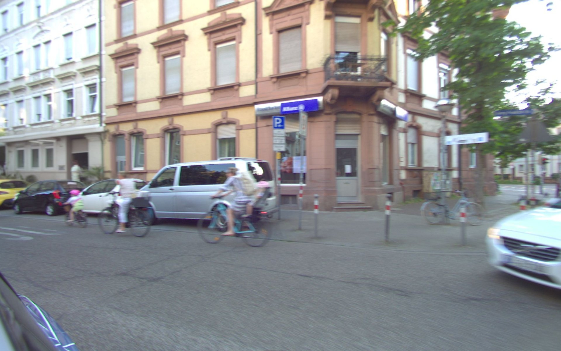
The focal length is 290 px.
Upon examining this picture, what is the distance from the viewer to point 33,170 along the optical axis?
2080 centimetres

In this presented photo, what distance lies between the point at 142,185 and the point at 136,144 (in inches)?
422

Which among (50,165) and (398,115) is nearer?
(398,115)

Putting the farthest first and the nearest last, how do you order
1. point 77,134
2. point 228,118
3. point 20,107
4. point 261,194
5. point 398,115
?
1. point 20,107
2. point 77,134
3. point 228,118
4. point 398,115
5. point 261,194

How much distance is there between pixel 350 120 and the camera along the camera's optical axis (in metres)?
11.7

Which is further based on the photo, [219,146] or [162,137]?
[162,137]

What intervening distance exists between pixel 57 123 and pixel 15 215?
29.2 ft

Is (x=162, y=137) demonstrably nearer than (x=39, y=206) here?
No

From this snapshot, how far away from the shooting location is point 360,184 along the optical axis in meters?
11.8

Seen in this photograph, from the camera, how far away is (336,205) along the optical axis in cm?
1124

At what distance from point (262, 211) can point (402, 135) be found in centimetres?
1082

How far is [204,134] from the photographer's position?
14111 mm

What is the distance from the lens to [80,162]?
18.4 metres

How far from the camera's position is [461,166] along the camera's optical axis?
17715 mm

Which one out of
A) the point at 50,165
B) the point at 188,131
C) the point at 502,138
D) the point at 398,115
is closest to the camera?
the point at 502,138

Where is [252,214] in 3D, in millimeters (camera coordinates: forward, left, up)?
(6427, 527, -861)

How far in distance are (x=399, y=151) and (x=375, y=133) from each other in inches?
121

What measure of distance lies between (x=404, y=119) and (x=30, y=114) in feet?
81.5

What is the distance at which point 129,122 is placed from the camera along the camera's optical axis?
16371mm

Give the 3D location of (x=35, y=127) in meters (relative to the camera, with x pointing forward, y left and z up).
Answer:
(20.58, 16.96, 3.26)

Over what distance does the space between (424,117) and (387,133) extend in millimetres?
3819

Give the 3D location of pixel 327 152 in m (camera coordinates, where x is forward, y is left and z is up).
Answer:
(11.33, -1.99, 0.84)

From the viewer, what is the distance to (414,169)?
48.6 ft
